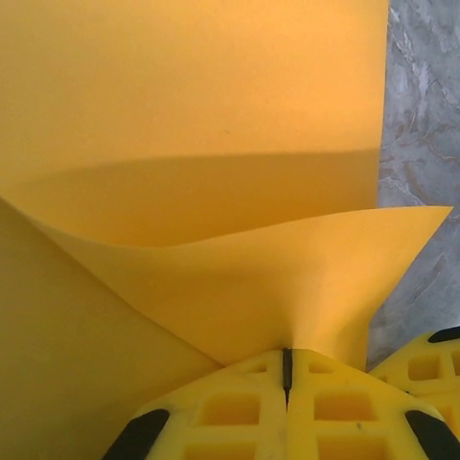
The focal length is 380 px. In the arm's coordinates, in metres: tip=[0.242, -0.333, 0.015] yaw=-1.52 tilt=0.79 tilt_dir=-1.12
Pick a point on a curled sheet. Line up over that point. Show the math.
Curled sheet: pixel (190, 144)
Going straight down, the gripper lands at: (280, 368)
Error right in the image ~ -0.023 m
Error up in the image ~ 0.054 m
Image right, in the arm's axes = (cos(yaw), sin(yaw)) = (cos(-1.52), sin(-1.52)) = (0.051, -0.999)
Image up, in the arm's axes = (-sin(yaw), cos(yaw)) = (0.999, 0.051)
Move = error right * image right + error up * image up = -0.023 * (0.051, -0.999) + 0.054 * (0.999, 0.051) = (0.053, 0.026) m
New position = tip + move = (0.242, -0.333) + (0.053, 0.026) = (0.295, -0.307) m
Distance to move = sqrt(0.053**2 + 0.026**2) = 0.059 m
Lined up already (within 0.02 m)? 0.059 >= 0.02, so no
